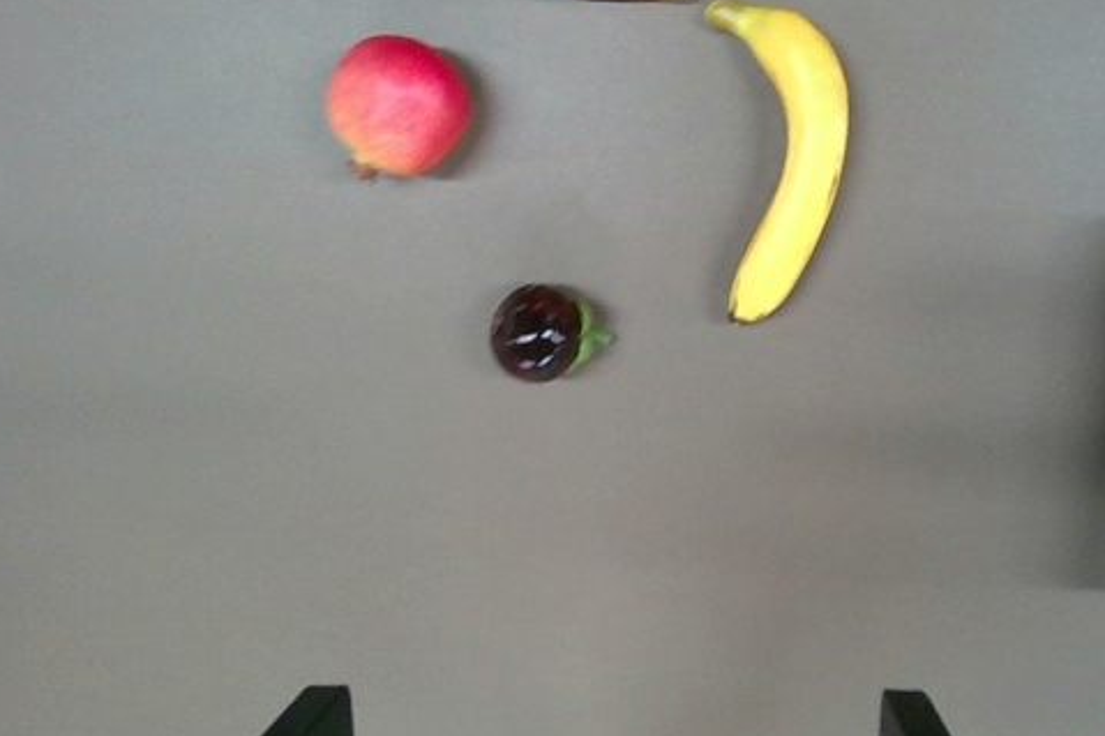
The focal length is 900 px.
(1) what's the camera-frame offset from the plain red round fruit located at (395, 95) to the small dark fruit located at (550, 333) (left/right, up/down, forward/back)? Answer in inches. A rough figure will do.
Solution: 3 inches to the right / 5 inches down / 2 inches forward
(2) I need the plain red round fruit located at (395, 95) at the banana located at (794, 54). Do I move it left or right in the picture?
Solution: right
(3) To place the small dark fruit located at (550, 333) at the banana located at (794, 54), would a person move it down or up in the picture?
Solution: up
